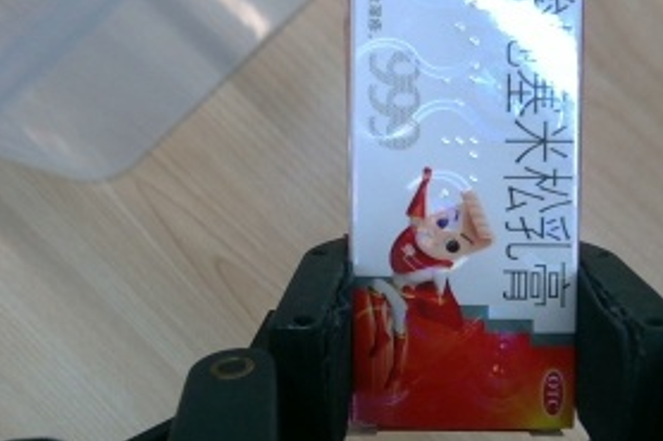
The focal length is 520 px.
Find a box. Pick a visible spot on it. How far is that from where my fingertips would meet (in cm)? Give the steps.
Where the fingertips would meet: at (450, 275), depth ≈ 11.2 cm
Box: at (463, 25), depth ≈ 8.9 cm
Ahead = object depth − fingertip depth = 8.9 − 11.2 = -2.3 cm
Right of the fingertips ≈ 0.1 cm
Down from the fingertips ≈ -4.4 cm
Total distance = √(ahead² + right² + down²) = √((-2.3)² + 0.1² + (-4.4)²) = 5.0 cm
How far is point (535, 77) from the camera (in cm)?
8.9
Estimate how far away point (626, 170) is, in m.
0.249
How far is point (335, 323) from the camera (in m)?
0.081
